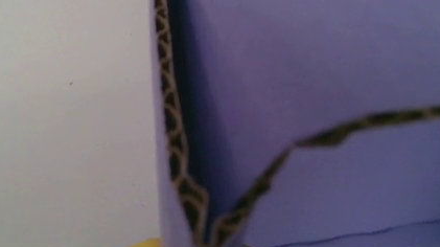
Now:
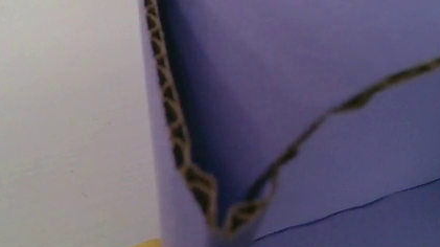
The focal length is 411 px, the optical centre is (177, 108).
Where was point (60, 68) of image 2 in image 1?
[122, 99]
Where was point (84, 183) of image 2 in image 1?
[140, 195]
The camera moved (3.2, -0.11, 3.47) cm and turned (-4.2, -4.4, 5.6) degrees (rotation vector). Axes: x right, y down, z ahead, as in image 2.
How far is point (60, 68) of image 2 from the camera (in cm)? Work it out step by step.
Same point in image 1: (122, 99)
Lens distortion: small
Corrected for the turn = (122, 99) rotated by (4.2, 4.4, -5.6) degrees = (152, 73)
Disparity in x = 152 − 60 = 92 px
Pixels from centre = 152 − 177 = -25 px
Depth = (focal length × move right − pixels from centre × move ahead) ÷ disparity = (411 × 3.2 − (-25) × 3.47) ÷ 92 = (1315.2 − (-86.75)) ÷ 92 = 1401.95 ÷ 92 = 15.2 cm
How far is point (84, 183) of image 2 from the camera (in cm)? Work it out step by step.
Same point in image 1: (140, 195)
Lens distortion: small
Corrected for the turn = (140, 195) rotated by (4.2, 4.4, -5.6) degrees = (179, 165)
Disparity in x = 179 − 84 = 95 px
Pixels from centre = 179 − 177 = 2 px
Depth = (focal length × move right − pixels from centre × move ahead) ÷ disparity = (411 × 3.2 − 2 × 3.47) ÷ 95 = (1315.2 − 6.94) ÷ 95 = 1308.26 ÷ 95 = 13.8 cm
